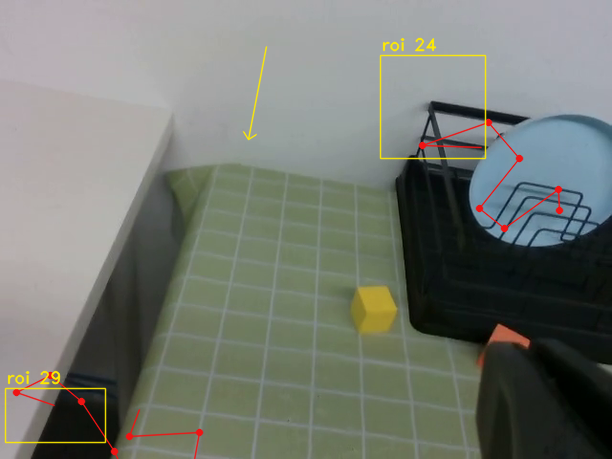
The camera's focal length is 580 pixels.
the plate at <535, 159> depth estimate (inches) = 27.8
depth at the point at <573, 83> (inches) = 29.7
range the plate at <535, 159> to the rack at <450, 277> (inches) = 7.0
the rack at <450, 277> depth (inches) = 27.5
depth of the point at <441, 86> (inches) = 30.3
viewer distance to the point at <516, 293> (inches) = 26.9
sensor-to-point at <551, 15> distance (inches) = 27.7
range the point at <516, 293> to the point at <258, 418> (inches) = 13.5
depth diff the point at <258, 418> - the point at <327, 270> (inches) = -7.0
